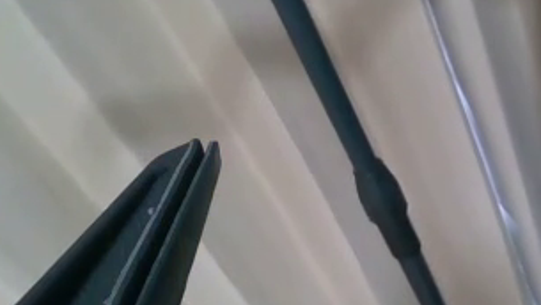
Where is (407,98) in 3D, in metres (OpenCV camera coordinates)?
(0.153, -0.061, 0.631)

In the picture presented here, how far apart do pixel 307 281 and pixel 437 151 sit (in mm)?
253

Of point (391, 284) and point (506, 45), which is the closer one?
point (506, 45)

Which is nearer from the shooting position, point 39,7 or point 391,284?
point 39,7

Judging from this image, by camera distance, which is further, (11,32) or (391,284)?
(391,284)

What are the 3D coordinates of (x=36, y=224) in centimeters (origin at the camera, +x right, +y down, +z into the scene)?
(-26.1, 8.4, 71.9)

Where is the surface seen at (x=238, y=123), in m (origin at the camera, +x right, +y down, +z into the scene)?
(-0.030, -0.031, 0.642)

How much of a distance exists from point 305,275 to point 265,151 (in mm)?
205

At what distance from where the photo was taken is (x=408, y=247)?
36.5 centimetres

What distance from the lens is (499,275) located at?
30.18 inches

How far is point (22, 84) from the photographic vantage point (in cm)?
62.7

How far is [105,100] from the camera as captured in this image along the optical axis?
2.089ft

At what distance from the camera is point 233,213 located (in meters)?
0.717

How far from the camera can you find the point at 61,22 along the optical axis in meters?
0.595

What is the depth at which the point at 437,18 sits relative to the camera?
578mm

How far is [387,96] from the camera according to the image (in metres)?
0.632

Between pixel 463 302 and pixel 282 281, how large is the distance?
27.1 centimetres

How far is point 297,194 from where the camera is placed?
0.691 m

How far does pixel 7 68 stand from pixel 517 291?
27.07 inches

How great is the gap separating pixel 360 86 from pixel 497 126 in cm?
17.0

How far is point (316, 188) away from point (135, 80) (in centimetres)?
23.0
